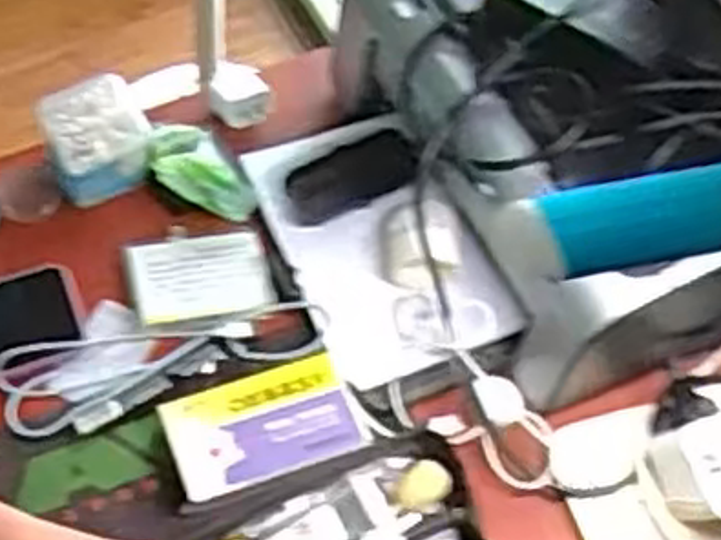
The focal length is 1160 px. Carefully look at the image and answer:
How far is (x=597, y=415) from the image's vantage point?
87.6cm

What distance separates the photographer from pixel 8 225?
912 mm

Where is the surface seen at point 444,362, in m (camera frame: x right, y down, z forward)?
(0.058, 0.065, 0.867)

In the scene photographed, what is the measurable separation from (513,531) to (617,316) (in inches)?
6.90

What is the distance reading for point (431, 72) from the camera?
856mm

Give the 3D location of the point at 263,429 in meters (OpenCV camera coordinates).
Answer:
(-0.069, 0.110, 0.819)

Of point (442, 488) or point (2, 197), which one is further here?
point (2, 197)

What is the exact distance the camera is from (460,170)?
2.666ft

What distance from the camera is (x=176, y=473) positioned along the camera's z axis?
2.678 ft

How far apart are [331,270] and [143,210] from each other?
0.16 metres

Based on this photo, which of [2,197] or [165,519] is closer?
[165,519]

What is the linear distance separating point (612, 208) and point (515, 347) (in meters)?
0.41

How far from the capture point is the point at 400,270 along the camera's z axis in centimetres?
87.8

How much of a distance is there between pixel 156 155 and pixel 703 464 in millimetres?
440

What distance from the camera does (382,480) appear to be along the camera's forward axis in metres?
0.81

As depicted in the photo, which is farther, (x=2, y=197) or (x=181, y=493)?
(x=2, y=197)

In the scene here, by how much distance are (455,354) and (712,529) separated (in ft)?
0.66

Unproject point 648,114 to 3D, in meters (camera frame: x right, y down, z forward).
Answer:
(0.186, -0.103, 0.788)

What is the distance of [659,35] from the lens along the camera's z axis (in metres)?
0.81

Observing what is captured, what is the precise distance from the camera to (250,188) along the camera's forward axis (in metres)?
0.91

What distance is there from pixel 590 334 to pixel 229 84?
37.9cm
